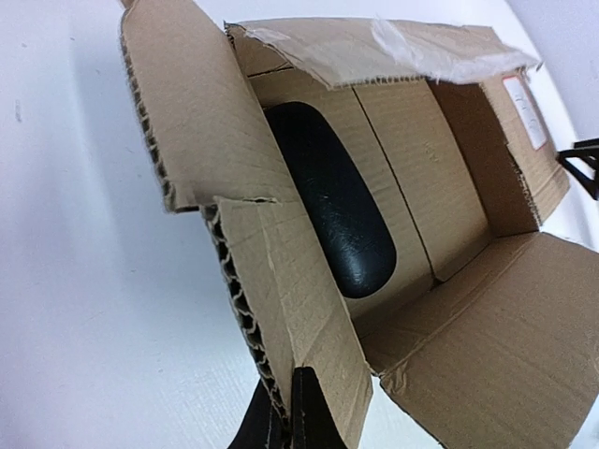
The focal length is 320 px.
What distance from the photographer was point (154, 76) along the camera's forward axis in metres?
0.083

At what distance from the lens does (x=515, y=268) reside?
0.791 feet

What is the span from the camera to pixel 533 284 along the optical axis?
20.9cm

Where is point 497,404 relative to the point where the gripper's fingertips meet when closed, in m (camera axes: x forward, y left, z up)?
(0.045, -0.122, -0.057)

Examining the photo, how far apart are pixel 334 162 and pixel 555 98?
0.655m

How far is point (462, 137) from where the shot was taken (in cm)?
31.7

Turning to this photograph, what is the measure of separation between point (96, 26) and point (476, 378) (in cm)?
43.7

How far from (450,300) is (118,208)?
0.285 m

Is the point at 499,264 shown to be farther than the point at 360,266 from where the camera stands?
Yes

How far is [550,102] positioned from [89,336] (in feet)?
2.705

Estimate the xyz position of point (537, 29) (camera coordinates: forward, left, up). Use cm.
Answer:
(52.7, -61.6, 47.2)

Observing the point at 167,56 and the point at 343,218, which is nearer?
the point at 167,56

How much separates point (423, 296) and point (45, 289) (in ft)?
1.074

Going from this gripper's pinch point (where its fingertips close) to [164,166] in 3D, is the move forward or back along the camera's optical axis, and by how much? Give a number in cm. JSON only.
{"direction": "back", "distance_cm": 2.2}

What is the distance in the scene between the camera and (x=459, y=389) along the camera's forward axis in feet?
0.527

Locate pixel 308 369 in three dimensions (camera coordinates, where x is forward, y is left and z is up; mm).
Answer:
(87, -5, -45)

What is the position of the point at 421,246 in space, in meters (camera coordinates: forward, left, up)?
(0.285, -0.124, -0.026)

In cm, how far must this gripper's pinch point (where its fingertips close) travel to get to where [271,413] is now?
2.6

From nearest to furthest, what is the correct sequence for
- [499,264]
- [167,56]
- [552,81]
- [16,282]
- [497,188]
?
1. [167,56]
2. [16,282]
3. [499,264]
4. [497,188]
5. [552,81]

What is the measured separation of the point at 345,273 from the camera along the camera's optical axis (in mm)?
211

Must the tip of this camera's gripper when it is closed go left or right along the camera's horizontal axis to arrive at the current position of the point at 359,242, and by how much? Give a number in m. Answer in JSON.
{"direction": "right", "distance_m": 0.048}

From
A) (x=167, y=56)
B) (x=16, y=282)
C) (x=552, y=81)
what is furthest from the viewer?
(x=552, y=81)

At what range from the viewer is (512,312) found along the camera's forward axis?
0.196 metres

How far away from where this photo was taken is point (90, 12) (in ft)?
0.783

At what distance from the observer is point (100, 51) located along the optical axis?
9.32 inches

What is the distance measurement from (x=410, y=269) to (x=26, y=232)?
33.4 cm
